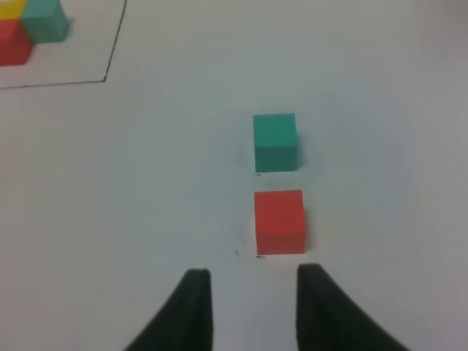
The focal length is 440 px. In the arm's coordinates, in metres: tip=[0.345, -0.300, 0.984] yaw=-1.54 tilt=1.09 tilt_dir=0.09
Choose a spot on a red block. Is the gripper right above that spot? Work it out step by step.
Red block: pixel (280, 216)
Where the gripper would land: below the picture
Offset right in the picture ≈ 0.019 m
Offset up in the picture ≈ 0.145 m
Picture right, in the arm's axes = (cos(yaw), sin(yaw)) = (cos(-1.54), sin(-1.54)) = (0.031, -1.000)
Picture up, in the arm's axes = (-sin(yaw), cos(yaw)) = (1.000, 0.031)
Move = offset right · picture right + offset up · picture up = 0.019 · (0.031, -1.000) + 0.145 · (1.000, 0.031) = (0.146, -0.015) m
New position = tip + move = (0.345, -0.300) + (0.146, -0.015) = (0.491, -0.315) m
Distance to move = √(0.146² + (-0.015)²) = 0.147 m
Lined up (within 0.02 m)? 0.147 ≥ 0.02, so no
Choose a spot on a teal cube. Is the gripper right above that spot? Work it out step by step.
Teal cube: pixel (275, 134)
Where the gripper would land: below the picture
Offset right in the picture ≈ 0.022 m
Offset up in the picture ≈ 0.230 m
Picture right, in the arm's axes = (cos(yaw), sin(yaw)) = (cos(-1.54), sin(-1.54)) = (0.031, -1.000)
Picture up, in the arm's axes = (-sin(yaw), cos(yaw)) = (1.000, 0.031)
Move = offset right · picture right + offset up · picture up = 0.022 · (0.031, -1.000) + 0.230 · (1.000, 0.031) = (0.231, -0.015) m
New position = tip + move = (0.345, -0.300) + (0.231, -0.015) = (0.576, -0.315) m
Distance to move = √(0.231² + (-0.015)²) = 0.231 m
Lined up (within 0.02 m)? 0.231 ≥ 0.02, so no
